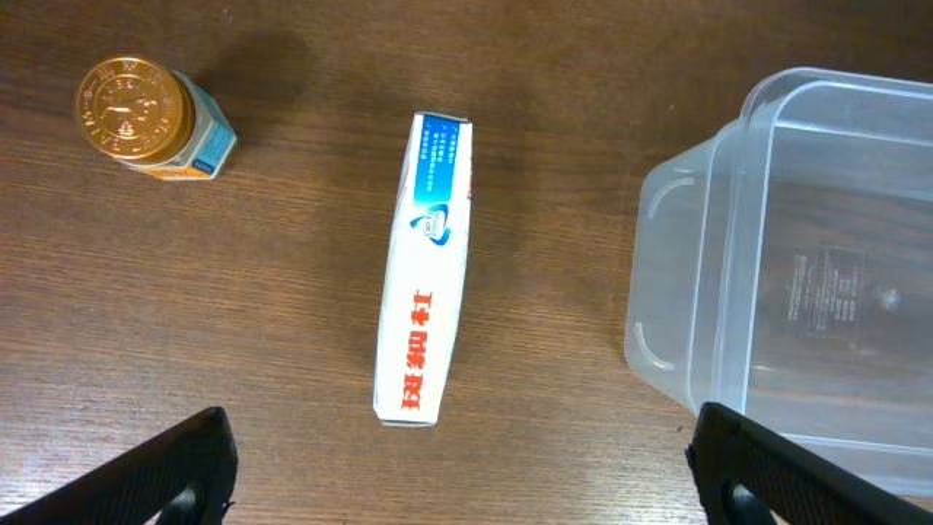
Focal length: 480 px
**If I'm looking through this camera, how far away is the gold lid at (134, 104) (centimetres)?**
17.3 cm

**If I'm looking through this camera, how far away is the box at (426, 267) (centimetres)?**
18.7 cm

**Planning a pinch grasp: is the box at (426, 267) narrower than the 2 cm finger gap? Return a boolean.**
false

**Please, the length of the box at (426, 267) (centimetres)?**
12.2 cm

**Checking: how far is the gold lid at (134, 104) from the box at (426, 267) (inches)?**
4.8 in

